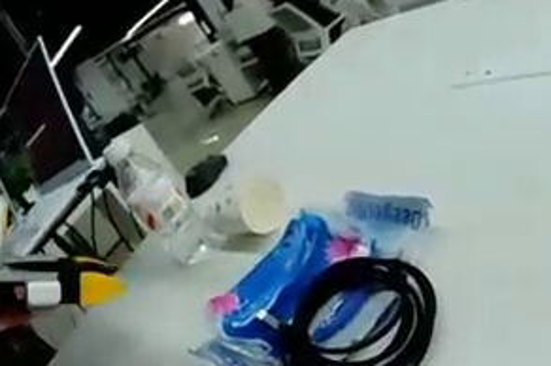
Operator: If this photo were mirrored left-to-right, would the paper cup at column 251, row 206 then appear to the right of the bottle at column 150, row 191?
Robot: No
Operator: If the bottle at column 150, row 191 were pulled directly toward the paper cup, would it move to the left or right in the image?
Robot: Right
